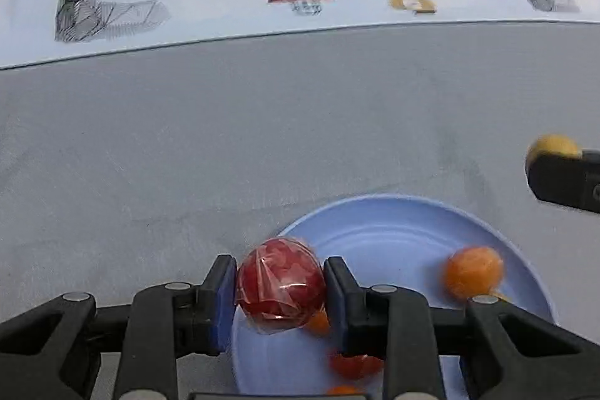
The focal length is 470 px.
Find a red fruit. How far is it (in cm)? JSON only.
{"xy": [281, 279], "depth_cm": 13.5}
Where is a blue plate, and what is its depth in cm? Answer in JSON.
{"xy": [388, 237], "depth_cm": 30.1}
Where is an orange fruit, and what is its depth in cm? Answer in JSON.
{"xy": [475, 271], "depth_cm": 26.2}
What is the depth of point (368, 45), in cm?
46.6
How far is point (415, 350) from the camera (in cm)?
7.7
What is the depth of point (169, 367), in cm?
7.0
